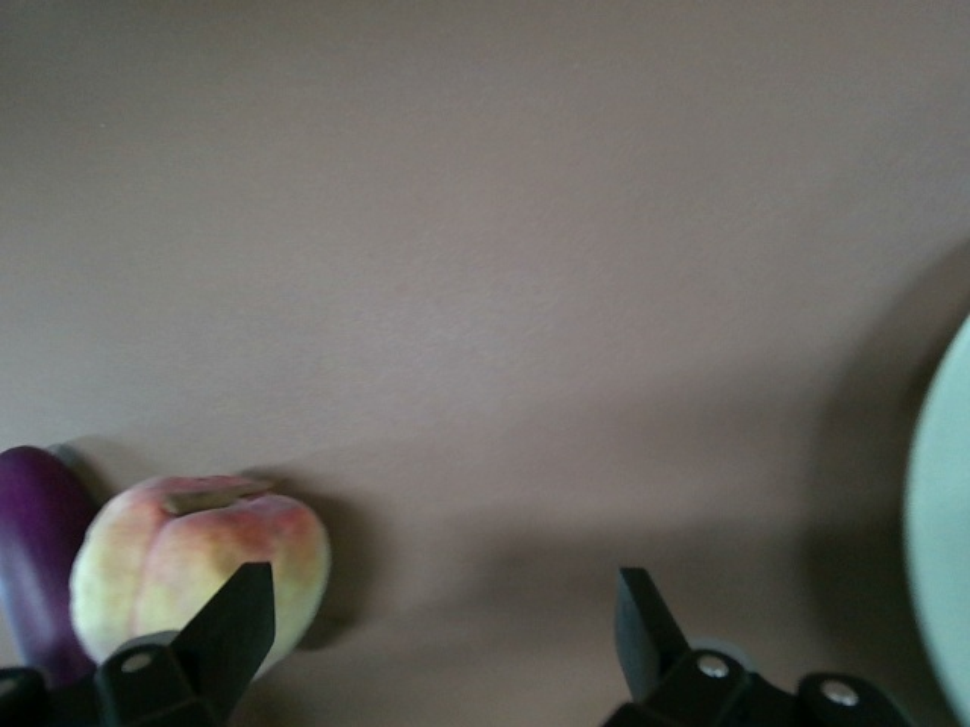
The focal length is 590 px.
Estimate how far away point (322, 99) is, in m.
0.24
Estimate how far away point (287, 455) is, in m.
0.24
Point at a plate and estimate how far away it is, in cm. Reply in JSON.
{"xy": [937, 488], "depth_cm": 16.3}
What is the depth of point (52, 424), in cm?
26.6
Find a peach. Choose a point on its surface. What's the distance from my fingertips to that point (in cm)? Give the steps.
Where the fingertips would meet: pixel (450, 579), depth ≈ 16.4 cm
Peach: pixel (170, 538), depth ≈ 18.0 cm
Forward = object depth − fingertip depth = 18.0 − 16.4 = 1.6 cm
Right of the fingertips ≈ -8.8 cm
Down from the fingertips ≈ -0.6 cm
Distance = √(forward² + right² + down²) = √(1.6² + (-8.8)² + (-0.6)²) = 9.0 cm
